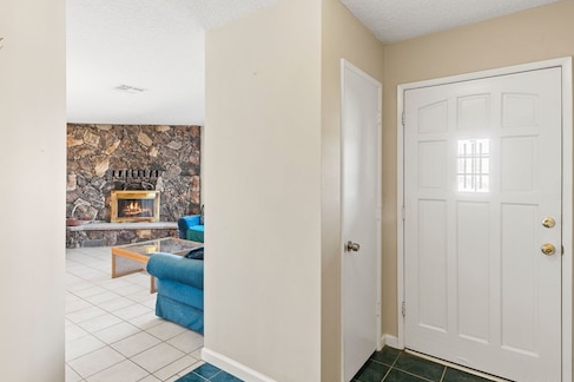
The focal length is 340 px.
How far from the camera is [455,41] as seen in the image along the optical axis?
246 cm

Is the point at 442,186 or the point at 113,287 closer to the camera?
the point at 442,186

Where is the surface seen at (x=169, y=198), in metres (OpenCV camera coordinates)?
(-2.59, 0.16, 7.29)

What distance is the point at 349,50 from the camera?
7.23 feet

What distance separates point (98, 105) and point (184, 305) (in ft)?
11.9

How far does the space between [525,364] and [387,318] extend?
2.90 feet

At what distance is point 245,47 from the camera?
2217 mm

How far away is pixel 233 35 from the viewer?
2.28 meters

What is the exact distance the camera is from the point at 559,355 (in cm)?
219

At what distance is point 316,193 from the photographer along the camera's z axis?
6.34 ft

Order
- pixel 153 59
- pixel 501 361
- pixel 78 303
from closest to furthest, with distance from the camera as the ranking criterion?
pixel 501 361 < pixel 153 59 < pixel 78 303

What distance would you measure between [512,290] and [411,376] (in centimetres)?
88

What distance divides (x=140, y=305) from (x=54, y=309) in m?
2.29

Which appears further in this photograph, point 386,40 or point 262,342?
point 386,40

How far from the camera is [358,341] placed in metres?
2.41

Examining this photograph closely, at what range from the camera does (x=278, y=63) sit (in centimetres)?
206

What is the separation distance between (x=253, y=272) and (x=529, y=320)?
1.79m

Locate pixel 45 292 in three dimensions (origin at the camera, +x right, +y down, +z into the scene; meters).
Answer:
(-1.01, 0.43, 1.38)

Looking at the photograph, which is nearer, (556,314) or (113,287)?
(556,314)

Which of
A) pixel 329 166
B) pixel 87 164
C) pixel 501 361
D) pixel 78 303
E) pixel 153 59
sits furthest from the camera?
pixel 87 164

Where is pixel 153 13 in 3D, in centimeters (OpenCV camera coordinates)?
(-90, -119, 220)

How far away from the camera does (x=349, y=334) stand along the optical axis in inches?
89.6

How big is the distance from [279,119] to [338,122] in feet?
1.19
